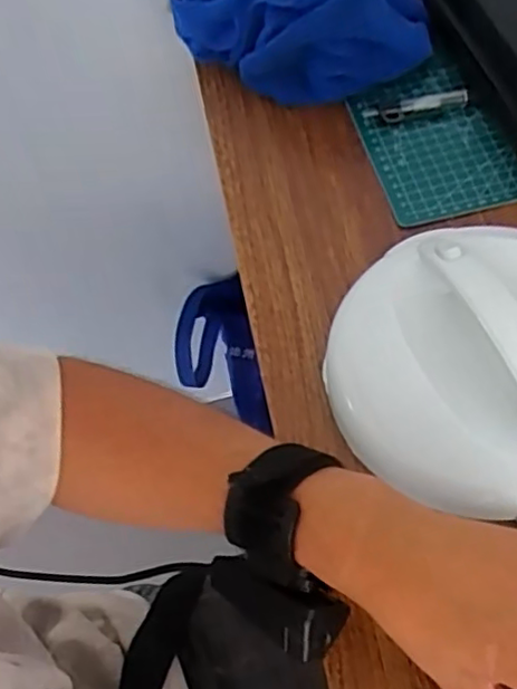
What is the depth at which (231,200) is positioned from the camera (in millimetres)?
551

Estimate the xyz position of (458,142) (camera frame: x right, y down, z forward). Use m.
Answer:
(0.159, -0.148, 0.553)

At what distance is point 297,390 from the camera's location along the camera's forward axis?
0.446 m

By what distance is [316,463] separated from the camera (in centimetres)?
30.0

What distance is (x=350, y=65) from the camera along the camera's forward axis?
0.582 metres

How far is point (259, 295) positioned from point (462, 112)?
23.1cm

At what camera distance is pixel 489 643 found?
24.1 cm

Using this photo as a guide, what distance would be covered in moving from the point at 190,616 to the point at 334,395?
21.4 cm

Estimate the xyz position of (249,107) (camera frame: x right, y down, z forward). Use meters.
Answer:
(0.001, -0.178, 0.609)

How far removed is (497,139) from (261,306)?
0.235 metres

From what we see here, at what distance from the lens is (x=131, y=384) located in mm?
360

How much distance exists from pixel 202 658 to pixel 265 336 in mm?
244

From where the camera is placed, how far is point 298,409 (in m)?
0.440

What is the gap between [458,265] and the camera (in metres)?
0.418

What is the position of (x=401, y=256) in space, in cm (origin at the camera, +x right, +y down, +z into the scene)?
(9.7, -5.3, 45.7)

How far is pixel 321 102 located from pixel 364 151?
0.200 ft

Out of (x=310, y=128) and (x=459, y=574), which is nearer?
(x=459, y=574)

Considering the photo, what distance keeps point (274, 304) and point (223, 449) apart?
190 mm

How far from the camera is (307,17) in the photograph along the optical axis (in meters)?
0.566
